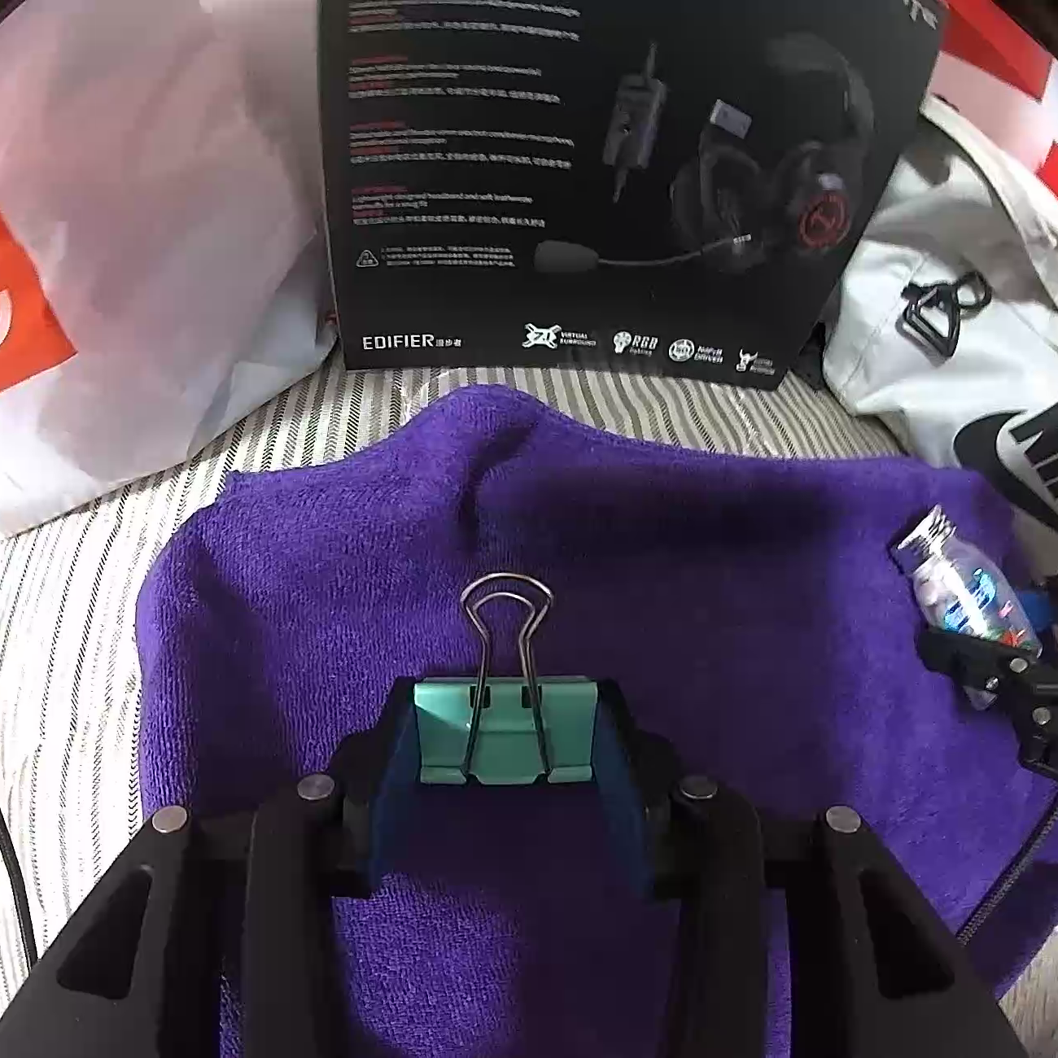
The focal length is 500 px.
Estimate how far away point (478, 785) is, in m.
0.115
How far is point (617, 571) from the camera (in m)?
0.143
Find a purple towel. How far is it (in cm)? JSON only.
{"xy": [749, 611], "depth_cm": 14.6}
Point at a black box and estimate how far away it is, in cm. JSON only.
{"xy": [658, 181], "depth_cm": 12.5}
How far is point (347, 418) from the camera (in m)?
0.178
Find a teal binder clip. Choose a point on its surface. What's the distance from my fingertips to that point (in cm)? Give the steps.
Where the fingertips would meet: at (504, 694), depth ≈ 13.1 cm
Teal binder clip: at (532, 729), depth ≈ 10.9 cm
Ahead = object depth − fingertip depth = 10.9 − 13.1 = -2.2 cm
Right of the fingertips ≈ 0.7 cm
Down from the fingertips ≈ 0.2 cm
Straight-line distance = √(ahead² + right² + down²) = √((-2.2)² + 0.7² + 0.2²) = 2.3 cm
